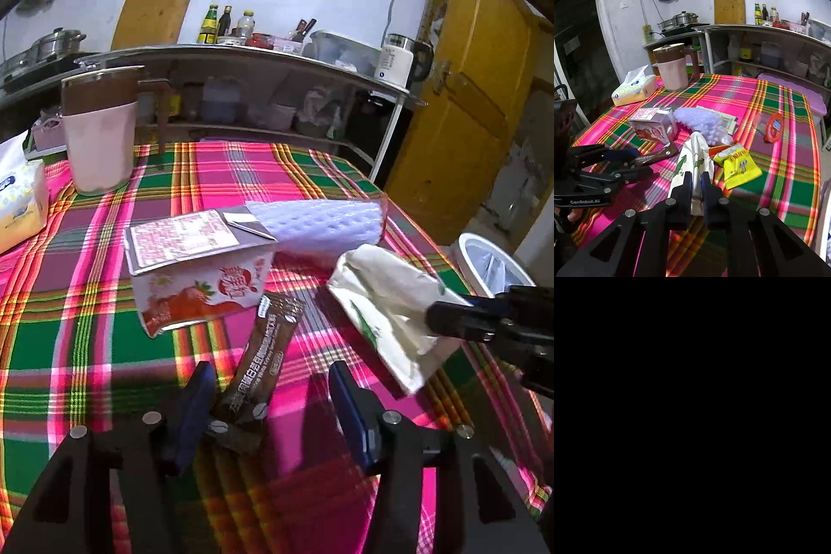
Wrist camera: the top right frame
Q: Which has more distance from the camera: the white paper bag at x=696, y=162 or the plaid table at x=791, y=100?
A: The plaid table
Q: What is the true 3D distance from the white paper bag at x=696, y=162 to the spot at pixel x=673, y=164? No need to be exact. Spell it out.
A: Fifty-seven millimetres
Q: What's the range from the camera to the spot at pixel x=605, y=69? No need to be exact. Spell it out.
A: One thousand four hundred ninety-nine millimetres
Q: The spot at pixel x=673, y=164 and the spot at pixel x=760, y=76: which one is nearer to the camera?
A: The spot at pixel x=673, y=164
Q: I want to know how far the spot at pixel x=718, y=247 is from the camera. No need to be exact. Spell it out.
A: Ninety-nine millimetres
